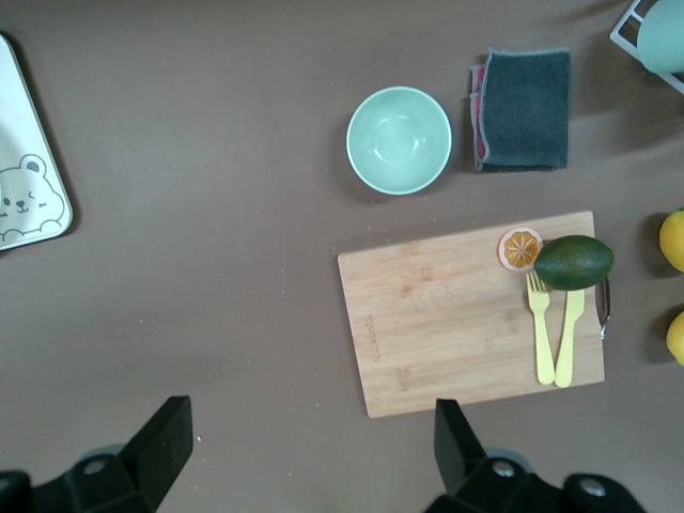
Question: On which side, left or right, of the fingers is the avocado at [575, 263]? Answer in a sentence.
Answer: Relative to the end effector, the avocado at [575, 263] falls on the right.

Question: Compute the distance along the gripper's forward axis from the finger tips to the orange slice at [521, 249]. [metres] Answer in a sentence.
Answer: Ignoring sideways offset, the orange slice at [521, 249] is ahead of the fingertips along the approach axis by 0.368 m.

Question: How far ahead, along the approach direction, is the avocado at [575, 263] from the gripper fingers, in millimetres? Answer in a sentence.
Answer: Along where the gripper points, the separation between its tips and the avocado at [575, 263] is 313 mm.

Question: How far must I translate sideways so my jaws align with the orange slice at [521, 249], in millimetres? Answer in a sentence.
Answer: The left-right offset of the orange slice at [521, 249] with respect to the end effector is 240 mm to the right.

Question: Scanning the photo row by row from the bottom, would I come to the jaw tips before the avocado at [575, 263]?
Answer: Yes.

